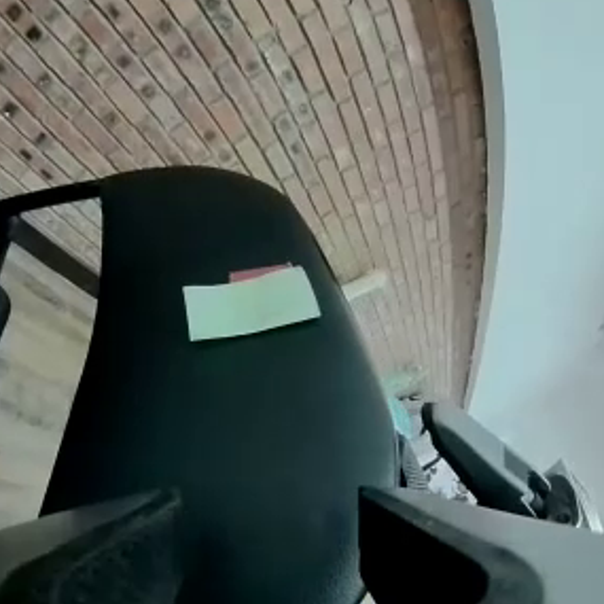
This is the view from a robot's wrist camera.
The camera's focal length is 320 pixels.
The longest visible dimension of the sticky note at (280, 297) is 7 cm.
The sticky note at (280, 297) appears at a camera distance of 18 cm.
